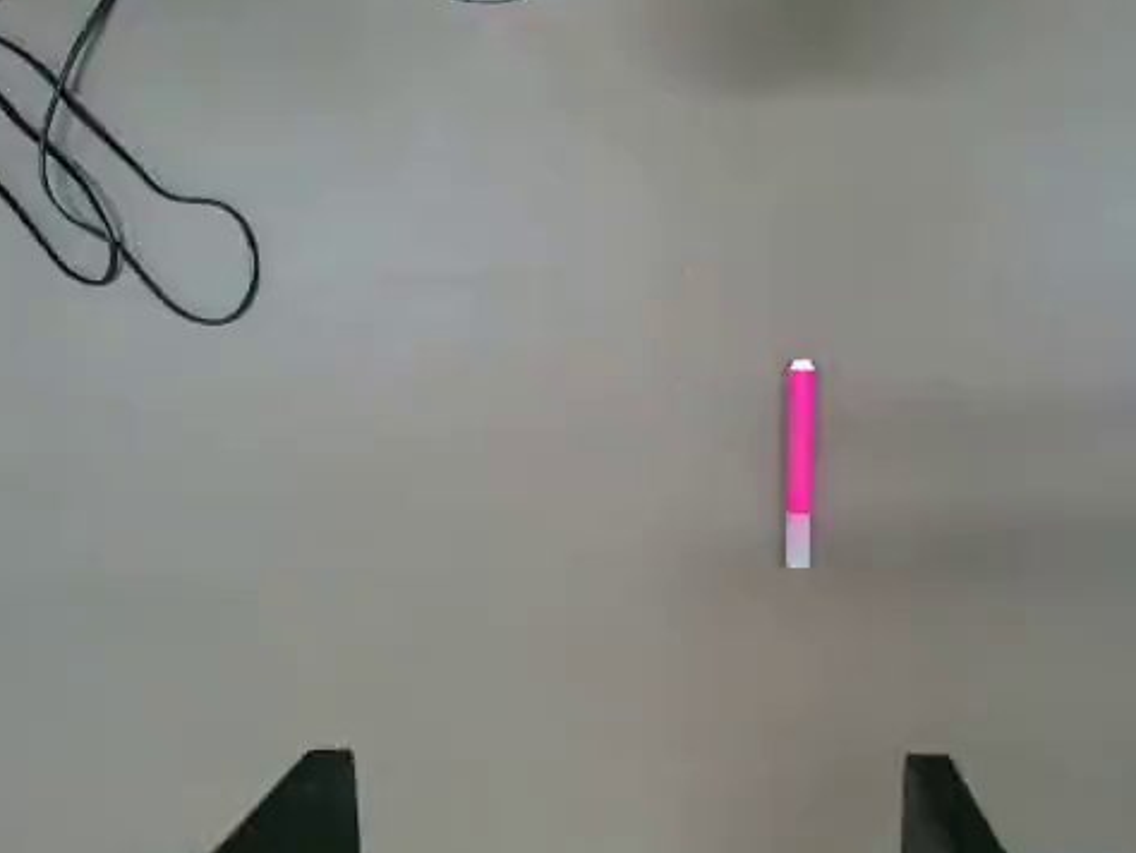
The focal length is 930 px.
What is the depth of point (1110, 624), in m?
0.61
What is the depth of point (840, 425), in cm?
59.3
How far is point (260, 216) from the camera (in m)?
0.57
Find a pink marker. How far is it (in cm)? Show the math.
Position in the image: (801, 374)
Edge pixels: (801, 360), (801, 569)
Span in the image = 569 - 360 = 209 px
Real span ≈ 13.3 cm
Distance from the camera = focal length · real span / span in the image = 930 · 13.3 / 209 = 59.2 cm
